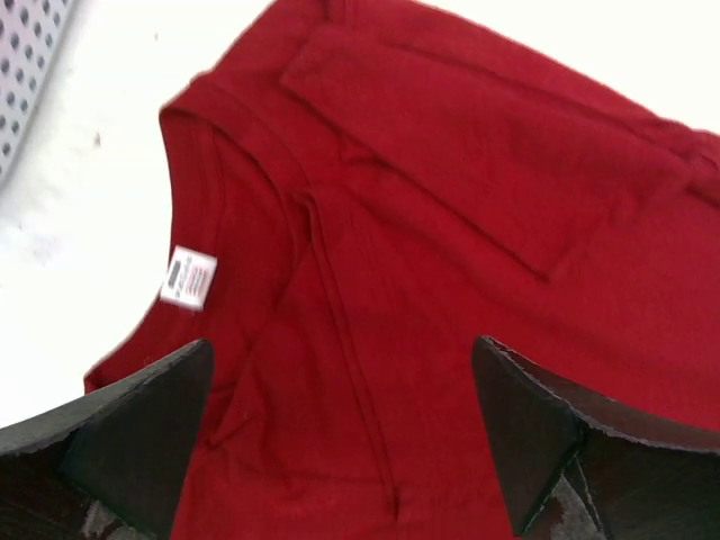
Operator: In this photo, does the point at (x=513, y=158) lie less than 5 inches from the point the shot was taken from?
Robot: no
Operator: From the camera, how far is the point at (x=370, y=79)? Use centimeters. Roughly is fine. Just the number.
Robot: 24
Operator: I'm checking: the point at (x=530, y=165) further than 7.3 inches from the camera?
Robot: yes
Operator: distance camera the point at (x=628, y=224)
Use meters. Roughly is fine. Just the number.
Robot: 0.26
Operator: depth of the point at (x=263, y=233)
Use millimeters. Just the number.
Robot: 232
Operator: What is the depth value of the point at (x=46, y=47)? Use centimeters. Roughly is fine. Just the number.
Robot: 21
